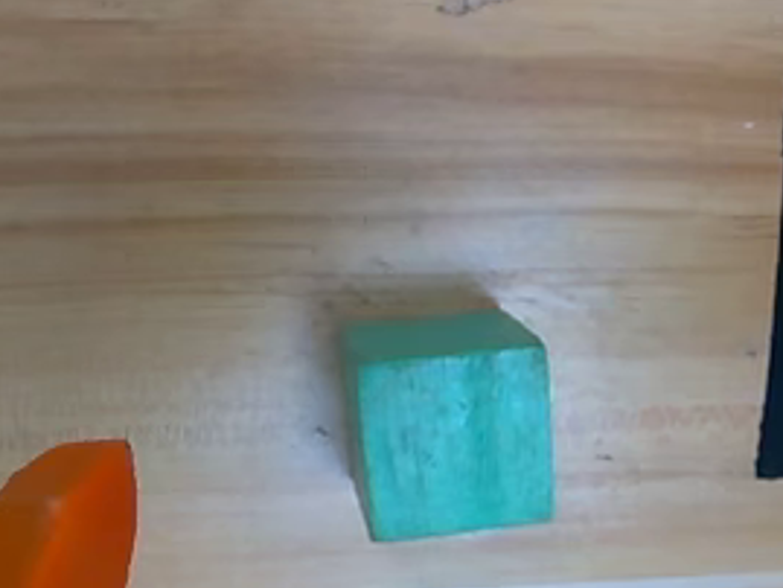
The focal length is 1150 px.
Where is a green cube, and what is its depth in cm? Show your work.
Pixel: (449, 423)
Edge pixels: (353, 433), (552, 410)
Apparent size = sqrt((552 - 353)^2 + (433 - 410)^2) = 200 px
Physical size ≈ 4.3 cm
Distance from the camera = focal length * physical size / apparent size = 1150 * 4.3 / 200 = 24.7 cm
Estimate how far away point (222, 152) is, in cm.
26.1
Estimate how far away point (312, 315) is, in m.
0.273
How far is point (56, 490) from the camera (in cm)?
12.0
